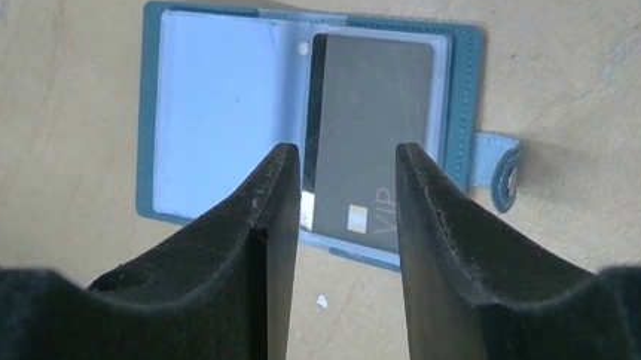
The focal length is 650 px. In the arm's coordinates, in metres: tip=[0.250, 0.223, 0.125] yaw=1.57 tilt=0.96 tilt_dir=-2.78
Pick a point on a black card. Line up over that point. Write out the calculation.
Black card: at (372, 131)
Going straight down, the gripper lands at: (481, 123)
Gap right in the image ≈ -0.043 m
Gap up in the image ≈ -0.005 m
Image right, in the arm's axes = (cos(yaw), sin(yaw)) = (cos(1.57), sin(1.57)) = (0.001, 1.000)
Image up, in the arm's axes = (-sin(yaw), cos(yaw)) = (-1.000, 0.001)
Move = gap right · image right + gap up · image up = -0.043 · (0.001, 1.000) + (-0.005) · (-1.000, 0.001) = (0.005, -0.043) m
Goal = tip + move = (0.250, 0.223) + (0.005, -0.043) = (0.255, 0.180) m
Length of the move = √(0.005² + (-0.043)²) = 0.043 m
Lined up before the move (within 0.02 m)? 0.043 ≥ 0.02, so no
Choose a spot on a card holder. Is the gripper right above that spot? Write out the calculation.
Card holder: at (171, 116)
Going straight down, the gripper lands at: (481, 123)
Gap right in the image ≈ -0.140 m
Gap up in the image ≈ 0.000 m
Image right, in the arm's axes = (cos(yaw), sin(yaw)) = (cos(1.57), sin(1.57)) = (0.001, 1.000)
Image up, in the arm's axes = (-sin(yaw), cos(yaw)) = (-1.000, 0.001)
Move = gap right · image right + gap up · image up = -0.140 · (0.001, 1.000) + 0.000 · (-1.000, 0.001) = (0.000, -0.140) m
Goal = tip + move = (0.250, 0.223) + (0.000, -0.140) = (0.250, 0.083) m
Length of the move = √(0.000² + (-0.140)²) = 0.140 m
Lined up (within 0.02 m)? 0.140 ≥ 0.02, so no
